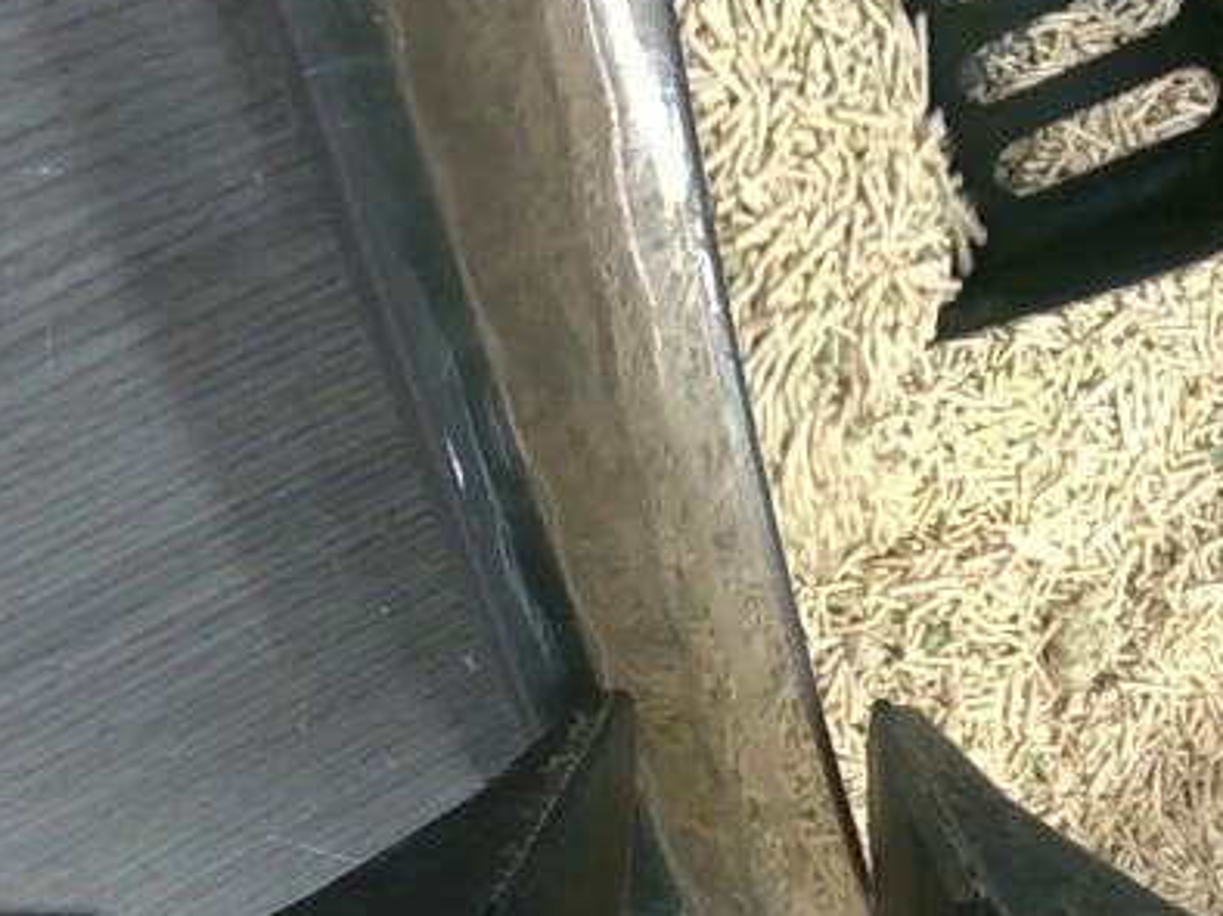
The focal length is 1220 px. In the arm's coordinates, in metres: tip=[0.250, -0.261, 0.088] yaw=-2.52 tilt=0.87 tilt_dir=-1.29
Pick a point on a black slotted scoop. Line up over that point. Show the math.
Black slotted scoop: at (1181, 200)
Where the gripper would land: (746, 718)
Gap right in the picture ≈ 0.070 m
Gap up in the picture ≈ 0.070 m
Picture right, in the arm's axes = (cos(yaw), sin(yaw)) = (cos(-2.52), sin(-2.52)) = (-0.813, -0.582)
Picture up, in the arm's axes = (-sin(yaw), cos(yaw)) = (0.582, -0.813)
Move = gap right * picture right + gap up * picture up = 0.070 * (-0.813, -0.582) + 0.070 * (0.582, -0.813) = (-0.016, -0.098) m
Goal = tip + move = (0.250, -0.261) + (-0.016, -0.098) = (0.234, -0.359) m
Distance to move = sqrt((-0.016)^2 + (-0.098)^2) = 0.099 m
Lined up before the move (within 0.02 m)? 0.099 >= 0.02, so no
